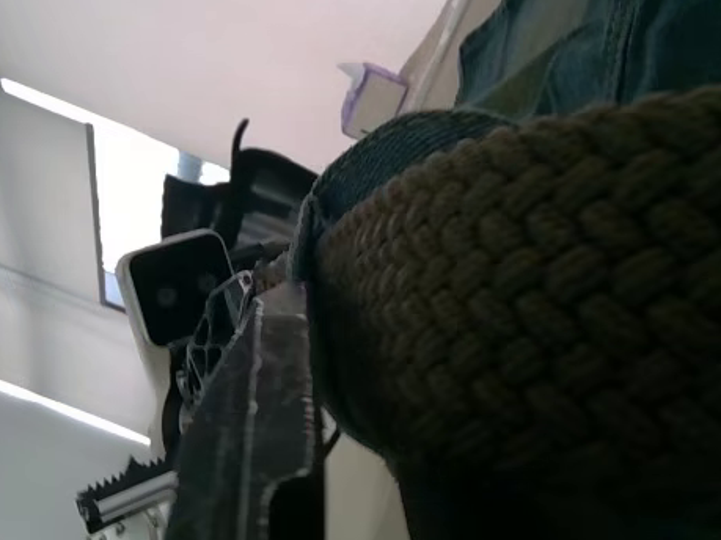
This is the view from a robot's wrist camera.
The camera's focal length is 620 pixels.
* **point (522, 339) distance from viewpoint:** 7 cm
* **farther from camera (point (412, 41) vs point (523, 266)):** point (412, 41)
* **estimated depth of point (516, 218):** 7 cm
